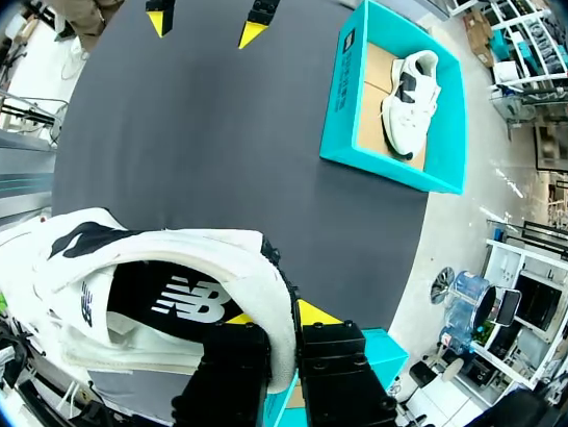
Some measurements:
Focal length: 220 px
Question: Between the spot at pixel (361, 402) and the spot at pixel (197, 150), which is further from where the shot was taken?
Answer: the spot at pixel (197, 150)

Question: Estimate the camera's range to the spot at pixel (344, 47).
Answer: approximately 35.5 cm

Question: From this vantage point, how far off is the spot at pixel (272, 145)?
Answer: approximately 40.9 cm

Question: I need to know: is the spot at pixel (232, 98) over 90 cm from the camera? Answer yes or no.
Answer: no

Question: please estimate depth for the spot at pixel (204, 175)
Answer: approximately 39.3 cm

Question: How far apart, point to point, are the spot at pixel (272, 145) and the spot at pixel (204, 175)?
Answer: approximately 14.2 cm

